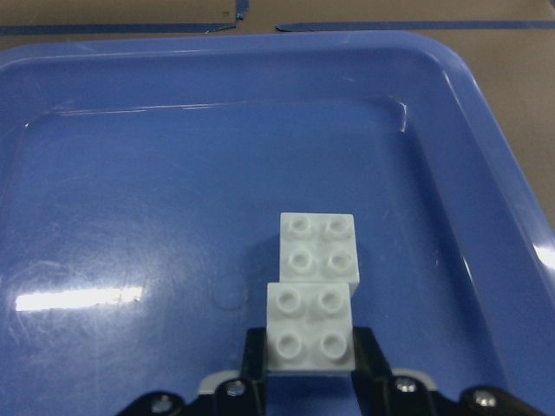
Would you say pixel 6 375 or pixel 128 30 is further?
pixel 128 30

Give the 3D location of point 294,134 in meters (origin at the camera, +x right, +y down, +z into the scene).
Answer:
(0.008, -0.041, 0.226)

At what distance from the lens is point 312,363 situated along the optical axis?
5.56 inches

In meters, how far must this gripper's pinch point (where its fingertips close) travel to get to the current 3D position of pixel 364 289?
0.038

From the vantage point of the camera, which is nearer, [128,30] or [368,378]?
[368,378]

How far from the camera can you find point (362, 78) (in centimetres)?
23.5

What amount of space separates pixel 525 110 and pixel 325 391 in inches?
8.09

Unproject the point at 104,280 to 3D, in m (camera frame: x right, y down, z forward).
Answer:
(-0.077, 0.032, 0.178)

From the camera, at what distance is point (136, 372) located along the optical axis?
0.158 meters

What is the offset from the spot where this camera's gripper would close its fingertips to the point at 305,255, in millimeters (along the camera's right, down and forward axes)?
(-1, -39, 3)

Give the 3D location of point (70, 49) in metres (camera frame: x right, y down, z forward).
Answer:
(-0.111, -0.084, 0.213)

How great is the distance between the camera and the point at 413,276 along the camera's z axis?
18.2 cm

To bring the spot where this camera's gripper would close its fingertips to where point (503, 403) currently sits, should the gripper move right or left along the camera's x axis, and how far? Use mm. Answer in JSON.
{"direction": "right", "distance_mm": 45}

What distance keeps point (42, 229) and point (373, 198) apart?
0.528 ft

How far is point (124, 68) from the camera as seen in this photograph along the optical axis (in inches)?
8.54

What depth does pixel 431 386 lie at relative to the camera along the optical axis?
0.484ft

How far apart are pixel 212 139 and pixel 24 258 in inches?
4.21

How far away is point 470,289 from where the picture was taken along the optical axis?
179mm

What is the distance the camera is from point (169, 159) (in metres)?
0.215

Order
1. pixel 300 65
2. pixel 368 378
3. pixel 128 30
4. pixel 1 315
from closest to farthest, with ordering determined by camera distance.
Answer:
pixel 368 378 → pixel 1 315 → pixel 300 65 → pixel 128 30

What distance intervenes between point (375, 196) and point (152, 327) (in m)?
0.122

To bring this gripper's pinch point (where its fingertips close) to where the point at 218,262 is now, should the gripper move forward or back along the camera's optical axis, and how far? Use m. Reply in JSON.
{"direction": "forward", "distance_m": 0.024}

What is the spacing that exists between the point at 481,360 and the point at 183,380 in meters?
0.120

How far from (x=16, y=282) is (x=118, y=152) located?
80mm

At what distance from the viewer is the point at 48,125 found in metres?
0.225

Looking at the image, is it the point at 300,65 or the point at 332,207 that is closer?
the point at 332,207

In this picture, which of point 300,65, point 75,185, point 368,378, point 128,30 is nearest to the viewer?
point 368,378
